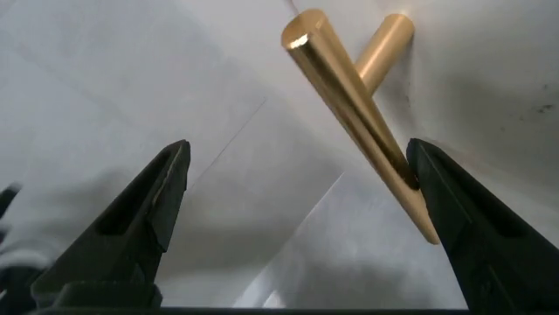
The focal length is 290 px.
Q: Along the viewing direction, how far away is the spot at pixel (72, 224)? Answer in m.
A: The depth is 0.54 meters.
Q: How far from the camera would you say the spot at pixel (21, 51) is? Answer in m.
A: Its depth is about 0.39 meters.
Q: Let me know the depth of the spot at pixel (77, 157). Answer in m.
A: It's 0.48 meters away.
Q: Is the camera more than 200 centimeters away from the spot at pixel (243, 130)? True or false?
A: False
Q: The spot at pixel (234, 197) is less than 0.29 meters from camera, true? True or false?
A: False
